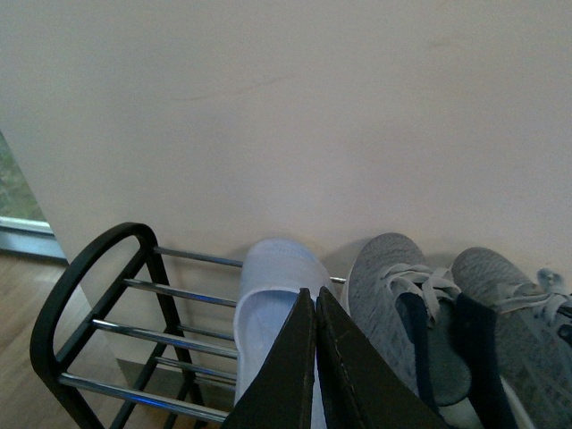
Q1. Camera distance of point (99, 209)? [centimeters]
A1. 46.3 cm

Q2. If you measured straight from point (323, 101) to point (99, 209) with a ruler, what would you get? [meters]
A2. 0.325 m

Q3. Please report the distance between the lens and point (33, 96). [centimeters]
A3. 37.5 cm

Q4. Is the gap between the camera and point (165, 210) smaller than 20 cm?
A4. nope

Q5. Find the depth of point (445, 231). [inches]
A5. 14.8 in

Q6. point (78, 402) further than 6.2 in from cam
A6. yep

